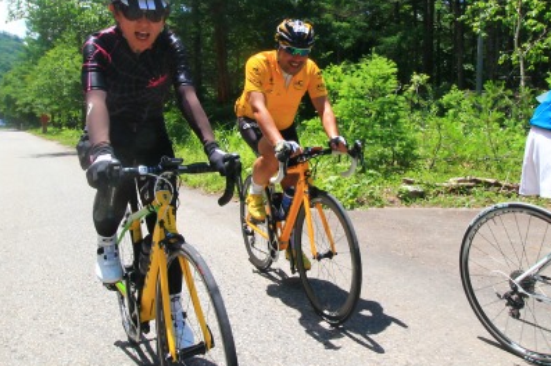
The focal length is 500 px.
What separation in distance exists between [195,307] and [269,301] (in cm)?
170

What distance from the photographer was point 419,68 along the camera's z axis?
30.5 meters

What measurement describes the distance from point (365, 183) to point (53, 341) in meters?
5.03

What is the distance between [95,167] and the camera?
2.28m

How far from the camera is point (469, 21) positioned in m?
11.4

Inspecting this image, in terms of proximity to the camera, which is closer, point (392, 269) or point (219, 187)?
point (392, 269)

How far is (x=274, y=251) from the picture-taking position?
4.23 metres

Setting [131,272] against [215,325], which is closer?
[215,325]

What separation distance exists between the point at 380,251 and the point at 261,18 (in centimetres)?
1668

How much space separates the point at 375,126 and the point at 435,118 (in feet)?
8.33

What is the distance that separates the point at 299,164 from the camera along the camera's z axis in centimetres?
362

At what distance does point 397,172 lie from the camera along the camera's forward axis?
8.52 metres

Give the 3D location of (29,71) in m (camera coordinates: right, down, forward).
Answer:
(-29.67, -13.82, 64.47)

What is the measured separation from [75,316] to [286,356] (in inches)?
67.8

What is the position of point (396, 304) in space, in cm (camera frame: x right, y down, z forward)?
(95, 94, 381)

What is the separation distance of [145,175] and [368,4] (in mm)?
28305

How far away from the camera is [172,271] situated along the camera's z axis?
100 inches

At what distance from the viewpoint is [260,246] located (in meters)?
4.65

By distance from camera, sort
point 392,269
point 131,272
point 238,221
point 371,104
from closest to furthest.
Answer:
point 131,272, point 392,269, point 238,221, point 371,104

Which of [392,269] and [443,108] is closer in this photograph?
[392,269]

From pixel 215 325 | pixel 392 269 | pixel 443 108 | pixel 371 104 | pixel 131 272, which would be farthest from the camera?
pixel 443 108

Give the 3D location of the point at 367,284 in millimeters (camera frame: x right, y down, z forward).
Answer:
(800, 874, 4251)

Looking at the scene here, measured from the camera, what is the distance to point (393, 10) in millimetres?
29216
